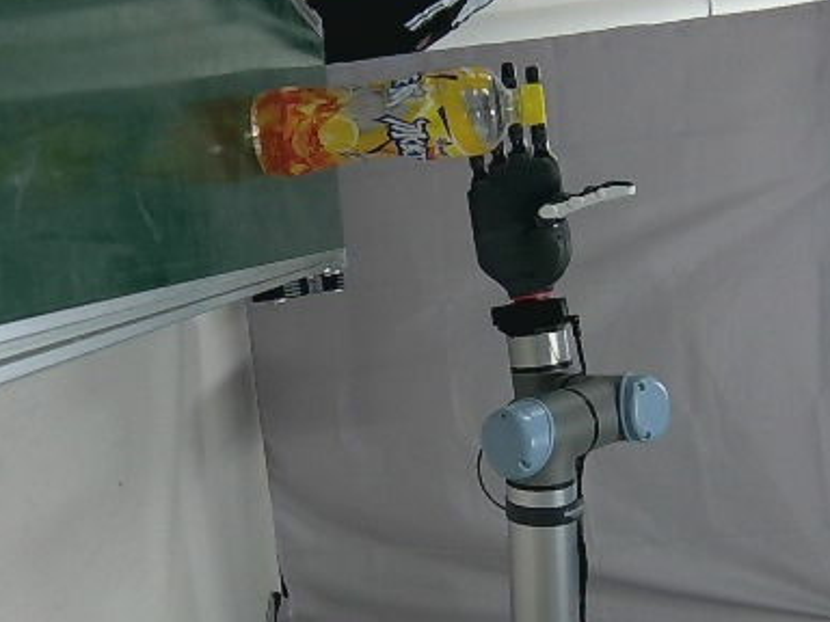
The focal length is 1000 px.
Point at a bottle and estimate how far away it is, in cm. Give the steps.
Position in the image: (461, 111)
Edge pixels: (393, 81), (401, 156)
Span in pixels = √((401 - 393)² + (156 - 81)²) = 75 px
Physical span ≈ 5.9 cm
Distance = focal length · physical span / span in pixels = 1000 · 5.9 / 75 = 78.7 cm
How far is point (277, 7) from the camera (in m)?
0.906
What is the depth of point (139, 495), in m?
0.993
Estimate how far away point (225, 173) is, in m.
0.641
